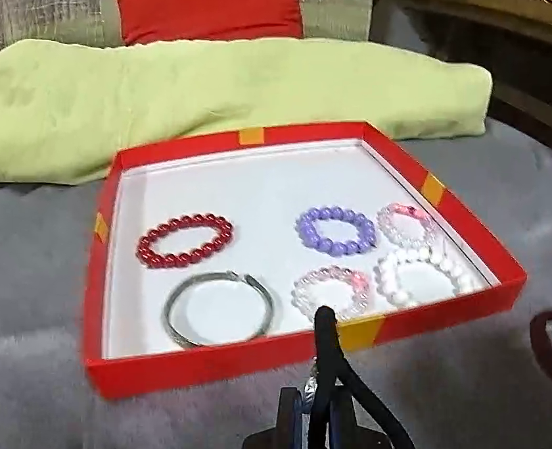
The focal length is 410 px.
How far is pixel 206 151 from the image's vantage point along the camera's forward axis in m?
0.405

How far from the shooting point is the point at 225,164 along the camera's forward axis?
0.397 m

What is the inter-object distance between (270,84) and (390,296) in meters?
0.317

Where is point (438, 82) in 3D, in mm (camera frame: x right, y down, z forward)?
(208, -195, 482)

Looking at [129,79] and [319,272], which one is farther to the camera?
[129,79]

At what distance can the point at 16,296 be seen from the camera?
0.824 feet

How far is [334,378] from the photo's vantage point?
0.353 feet

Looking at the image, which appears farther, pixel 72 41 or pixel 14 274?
pixel 72 41

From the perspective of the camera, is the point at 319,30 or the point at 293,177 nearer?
the point at 293,177

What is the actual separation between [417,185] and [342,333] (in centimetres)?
19.8

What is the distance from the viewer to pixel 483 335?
0.723 feet

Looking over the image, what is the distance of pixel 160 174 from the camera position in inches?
15.20

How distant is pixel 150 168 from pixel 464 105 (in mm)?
401

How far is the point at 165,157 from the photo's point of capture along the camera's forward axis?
39.6 centimetres

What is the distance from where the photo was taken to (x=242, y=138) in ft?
1.340

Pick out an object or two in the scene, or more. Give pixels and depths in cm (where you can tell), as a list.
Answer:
- red cushion (211, 1): 80.7 cm
- long green cushion (112, 106): 39.2 cm
- black cord bracelet (329, 350)
- red tray (244, 363): 19.2 cm
- metal bangle (219, 309)

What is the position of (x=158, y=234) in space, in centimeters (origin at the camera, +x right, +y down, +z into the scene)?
(-8.7, 0.6, 29.3)

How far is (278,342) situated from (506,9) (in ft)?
2.370
